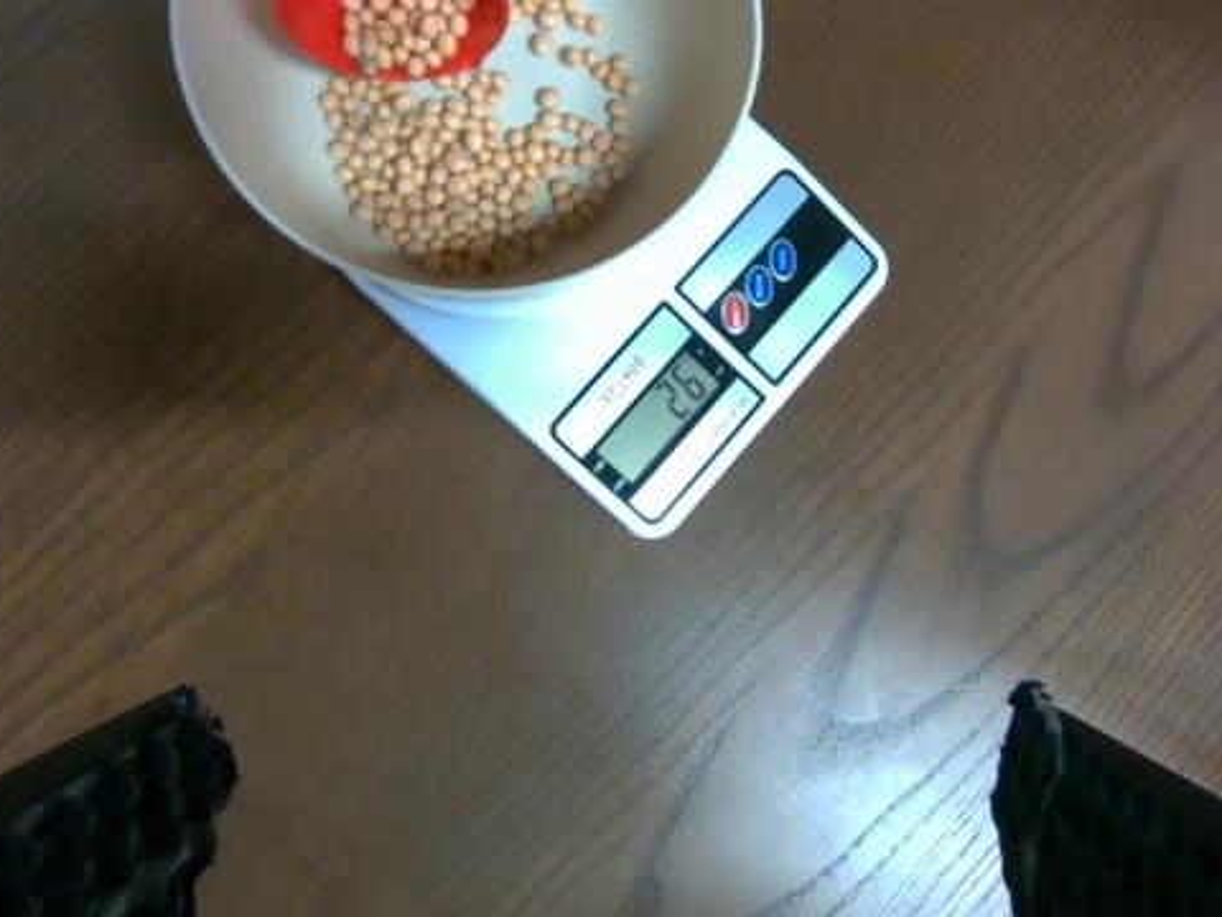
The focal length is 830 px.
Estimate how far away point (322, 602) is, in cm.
31.8
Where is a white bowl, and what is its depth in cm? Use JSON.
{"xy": [691, 39], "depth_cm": 27.7}
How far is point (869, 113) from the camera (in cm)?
35.2
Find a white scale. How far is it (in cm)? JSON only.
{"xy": [645, 380], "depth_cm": 31.6}
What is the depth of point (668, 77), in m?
0.290
